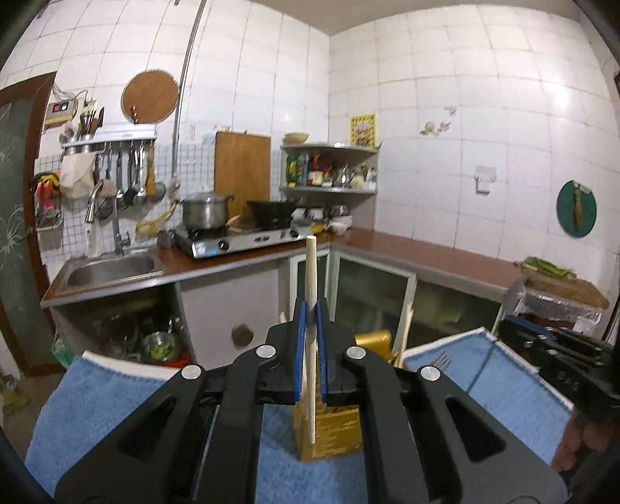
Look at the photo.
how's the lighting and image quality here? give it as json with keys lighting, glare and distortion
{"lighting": "indoor, fairly even", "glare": "some shine on the wall tiles", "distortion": "wide-angle look with dark rounded corners"}

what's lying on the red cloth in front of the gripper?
the cloth is actually blue, and a gold-coloured container is standing on it.

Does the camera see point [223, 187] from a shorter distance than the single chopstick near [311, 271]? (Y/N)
N

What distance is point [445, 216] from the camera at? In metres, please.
Close to 1.43 m.

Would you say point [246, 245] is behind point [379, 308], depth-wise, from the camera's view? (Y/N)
N

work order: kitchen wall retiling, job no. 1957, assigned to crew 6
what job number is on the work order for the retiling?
the job number is 1957.

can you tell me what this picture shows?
a black gripper with blue strips holds a pale thin stick upright in a white-tiled kitchen, with a sink, a stove and hanging utensils in the background.

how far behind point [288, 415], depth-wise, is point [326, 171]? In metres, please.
1.47 m farther.

